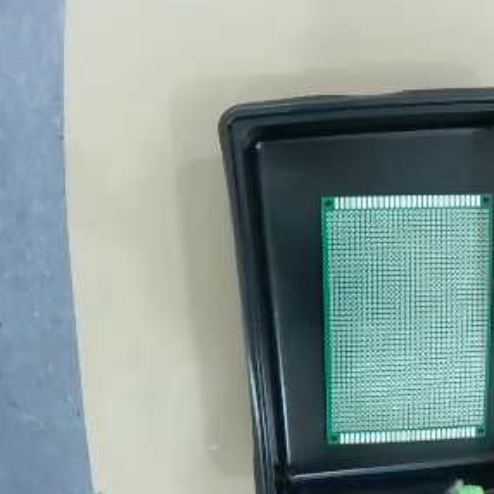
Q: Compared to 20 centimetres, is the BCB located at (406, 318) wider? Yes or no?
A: no
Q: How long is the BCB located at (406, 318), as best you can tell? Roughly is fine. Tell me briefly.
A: That's around 12 centimetres.
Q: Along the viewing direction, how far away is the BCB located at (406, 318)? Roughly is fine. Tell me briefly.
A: Close to 28 centimetres.
